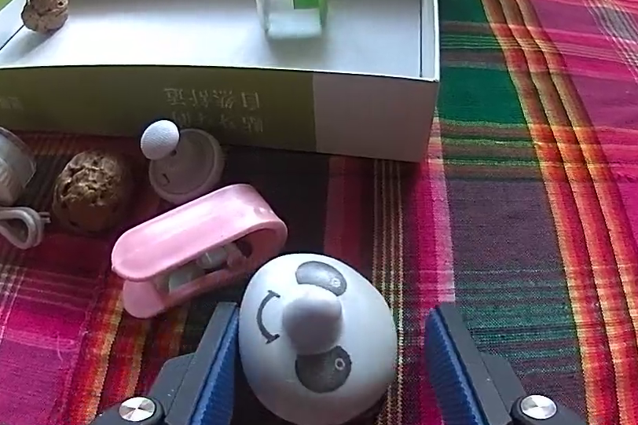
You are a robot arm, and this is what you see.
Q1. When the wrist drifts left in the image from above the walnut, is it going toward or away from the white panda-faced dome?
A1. away from

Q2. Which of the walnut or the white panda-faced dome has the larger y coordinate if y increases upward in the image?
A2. the walnut

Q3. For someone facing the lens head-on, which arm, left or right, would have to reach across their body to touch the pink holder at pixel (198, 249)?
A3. left

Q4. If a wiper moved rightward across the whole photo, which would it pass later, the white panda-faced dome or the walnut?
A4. the white panda-faced dome

